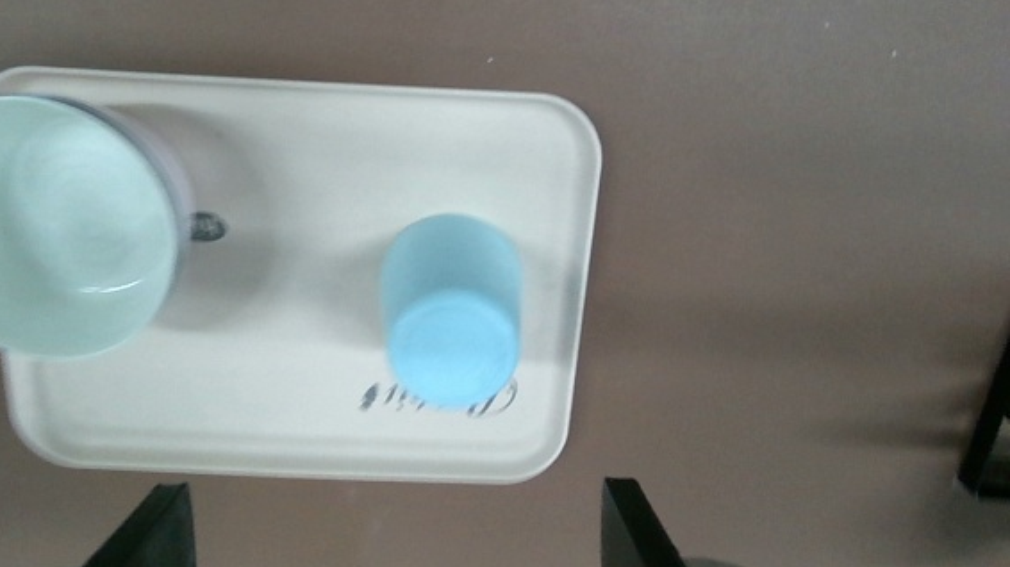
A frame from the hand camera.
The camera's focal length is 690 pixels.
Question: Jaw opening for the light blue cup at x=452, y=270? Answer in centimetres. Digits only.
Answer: 5.9

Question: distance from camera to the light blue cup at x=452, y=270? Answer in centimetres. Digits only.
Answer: 30.1

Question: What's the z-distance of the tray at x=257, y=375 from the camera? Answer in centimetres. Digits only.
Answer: 38.0

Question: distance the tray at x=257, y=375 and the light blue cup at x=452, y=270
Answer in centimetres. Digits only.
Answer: 14.6

